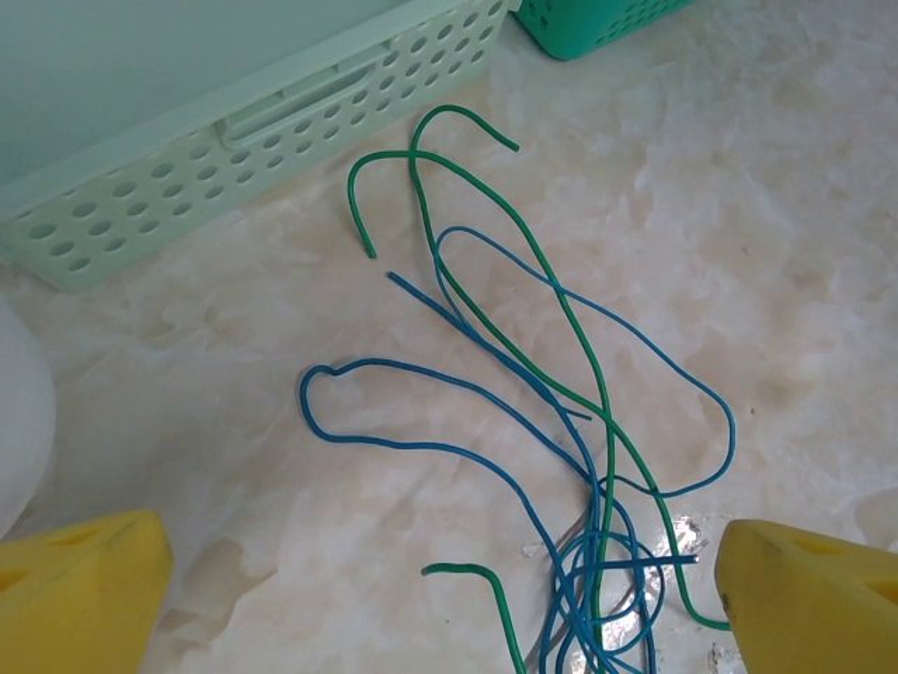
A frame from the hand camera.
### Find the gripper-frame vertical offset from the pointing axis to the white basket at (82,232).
2.0 centimeters up

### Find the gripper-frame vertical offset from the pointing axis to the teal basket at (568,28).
9.3 centimeters up

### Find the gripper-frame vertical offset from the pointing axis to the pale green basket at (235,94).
6.6 centimeters up

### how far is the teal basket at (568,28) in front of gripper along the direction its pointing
26.4 centimeters

